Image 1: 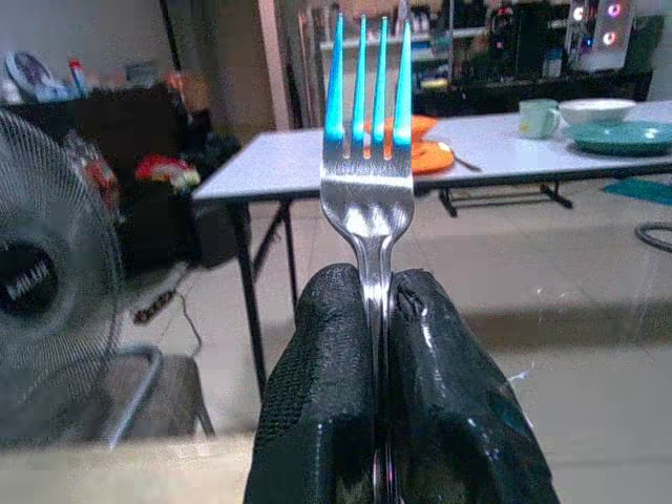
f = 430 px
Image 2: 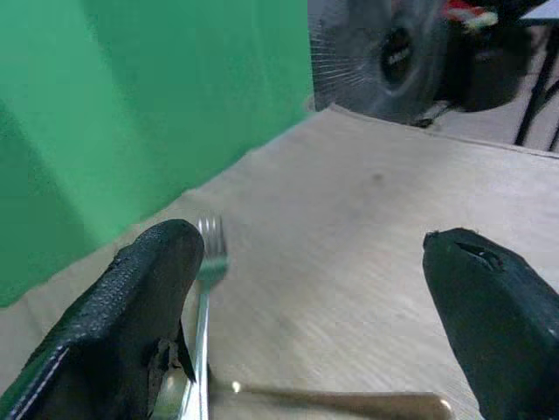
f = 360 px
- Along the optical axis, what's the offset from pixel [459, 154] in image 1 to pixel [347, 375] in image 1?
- Depth difference is -31.1 in.
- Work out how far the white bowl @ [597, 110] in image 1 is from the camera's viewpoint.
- It's about 34.0 in away.
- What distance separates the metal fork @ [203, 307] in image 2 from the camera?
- I'd say 10.6 in.
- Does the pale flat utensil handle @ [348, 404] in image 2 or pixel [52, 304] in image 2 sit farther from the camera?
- Pixel [52, 304] in image 2, it's more distant.
